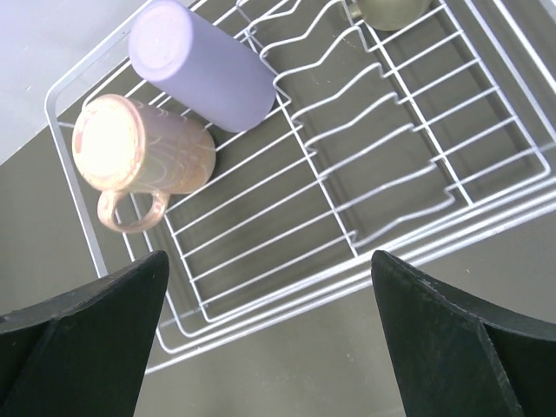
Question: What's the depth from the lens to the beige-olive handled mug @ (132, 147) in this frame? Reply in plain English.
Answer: Looks like 28.0 cm.

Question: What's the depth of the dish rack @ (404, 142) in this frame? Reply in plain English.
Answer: Looks like 32.8 cm.

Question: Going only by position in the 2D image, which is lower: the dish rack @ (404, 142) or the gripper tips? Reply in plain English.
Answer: The gripper tips are lower in the 2D image.

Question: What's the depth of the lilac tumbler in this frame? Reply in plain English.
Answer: Looks like 24.5 cm.

